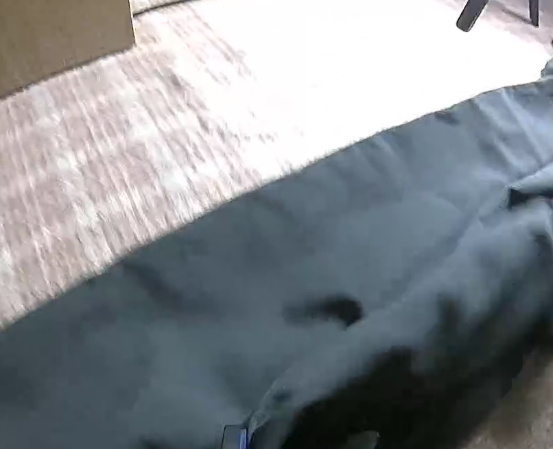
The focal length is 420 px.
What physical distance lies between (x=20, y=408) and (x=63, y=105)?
18.0cm

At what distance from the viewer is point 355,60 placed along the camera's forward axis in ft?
0.981

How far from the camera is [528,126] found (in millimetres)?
276

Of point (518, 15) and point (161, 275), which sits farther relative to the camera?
point (518, 15)

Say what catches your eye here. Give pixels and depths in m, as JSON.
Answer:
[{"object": "checked carpet", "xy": [40, 185], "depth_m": 0.198}]

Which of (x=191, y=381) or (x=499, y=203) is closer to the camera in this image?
(x=191, y=381)

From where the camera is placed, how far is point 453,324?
0.147m

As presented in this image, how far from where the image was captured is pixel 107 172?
0.688 feet

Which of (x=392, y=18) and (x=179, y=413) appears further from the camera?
(x=392, y=18)

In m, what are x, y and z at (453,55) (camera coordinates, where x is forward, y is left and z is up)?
(0.333, -0.154, 0.158)

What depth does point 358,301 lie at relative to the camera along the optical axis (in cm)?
17.6

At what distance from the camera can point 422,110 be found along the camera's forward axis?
0.287m

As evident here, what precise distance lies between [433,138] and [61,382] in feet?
0.785

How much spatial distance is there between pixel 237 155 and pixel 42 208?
108mm

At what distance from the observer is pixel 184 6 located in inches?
11.80

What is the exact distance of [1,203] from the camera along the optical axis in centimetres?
18.7

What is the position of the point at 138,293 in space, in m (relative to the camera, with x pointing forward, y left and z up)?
(0.168, 0.057, -0.027)

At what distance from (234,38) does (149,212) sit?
0.517ft
